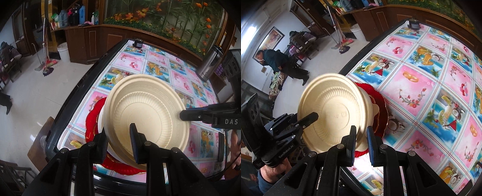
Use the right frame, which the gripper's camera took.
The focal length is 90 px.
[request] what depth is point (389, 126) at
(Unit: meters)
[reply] 0.228 m
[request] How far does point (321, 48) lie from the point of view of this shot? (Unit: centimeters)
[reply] 243.2 cm
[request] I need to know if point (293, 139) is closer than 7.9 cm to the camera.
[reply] No
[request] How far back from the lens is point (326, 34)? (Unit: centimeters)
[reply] 268.9 cm
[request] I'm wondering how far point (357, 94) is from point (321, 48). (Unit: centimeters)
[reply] 318.0 cm
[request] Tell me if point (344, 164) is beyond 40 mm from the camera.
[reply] Yes
